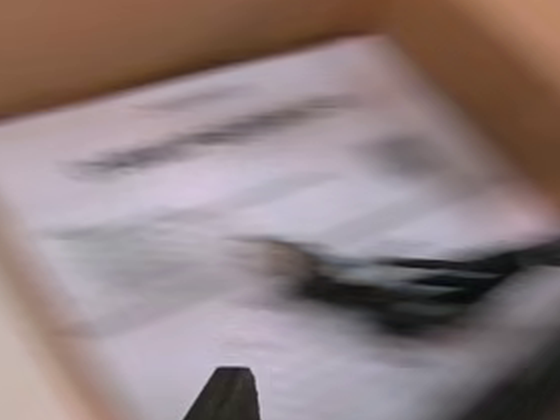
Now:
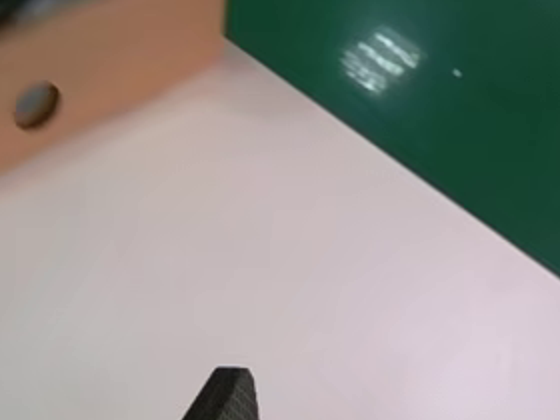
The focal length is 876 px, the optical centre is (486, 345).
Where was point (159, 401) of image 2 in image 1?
out of view
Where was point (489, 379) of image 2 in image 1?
out of view
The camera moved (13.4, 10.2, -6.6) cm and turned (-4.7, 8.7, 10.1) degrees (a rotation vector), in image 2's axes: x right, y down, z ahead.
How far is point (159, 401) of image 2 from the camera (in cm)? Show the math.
In image 1: out of view, so can't triangulate
Depth by eye ≈ 27.5 cm
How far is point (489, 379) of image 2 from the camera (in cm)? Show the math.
In image 1: out of view, so can't triangulate
Depth by eye ≈ 31.6 cm
